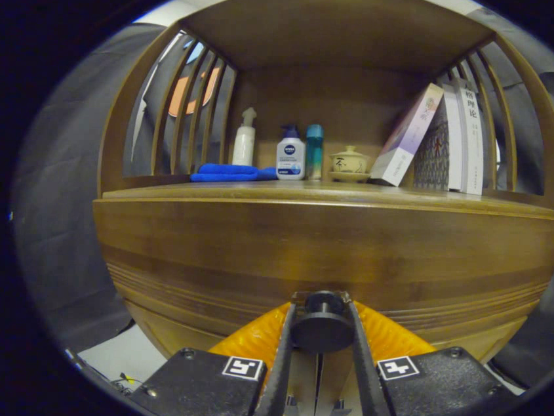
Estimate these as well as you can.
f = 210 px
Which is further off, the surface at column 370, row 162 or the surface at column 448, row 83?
The surface at column 370, row 162
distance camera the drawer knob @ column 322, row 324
About 9.1 centimetres
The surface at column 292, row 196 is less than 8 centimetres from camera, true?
No
